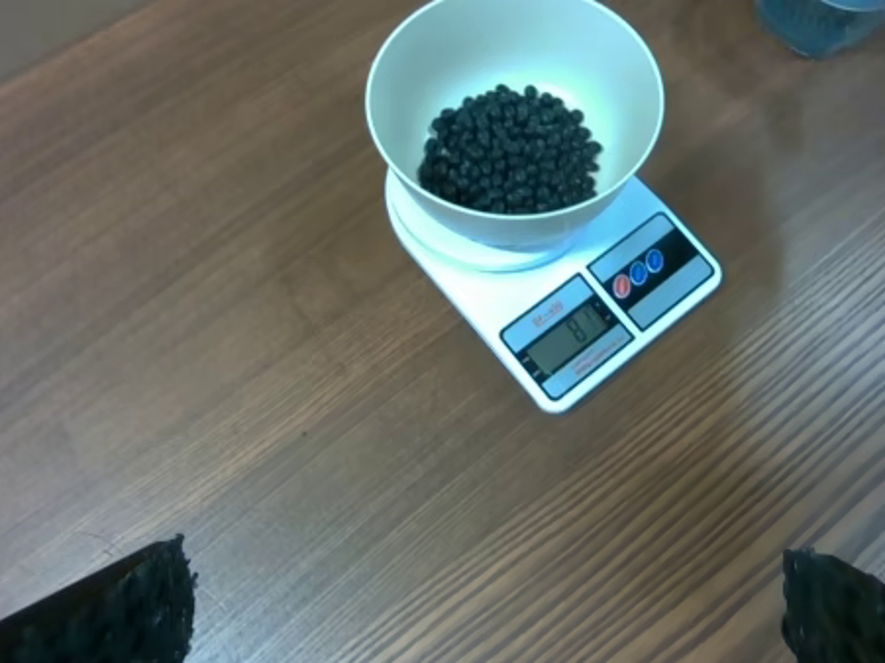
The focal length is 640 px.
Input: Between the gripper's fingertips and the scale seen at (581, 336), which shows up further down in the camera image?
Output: the gripper's fingertips
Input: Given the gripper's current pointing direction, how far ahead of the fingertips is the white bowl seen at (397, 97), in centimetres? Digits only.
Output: 33.8
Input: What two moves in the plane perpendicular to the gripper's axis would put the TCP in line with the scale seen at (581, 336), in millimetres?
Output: 50 right, 91 down
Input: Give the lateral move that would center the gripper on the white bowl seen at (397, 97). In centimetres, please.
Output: 6.2 left
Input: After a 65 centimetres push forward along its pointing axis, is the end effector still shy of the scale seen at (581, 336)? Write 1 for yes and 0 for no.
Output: 0
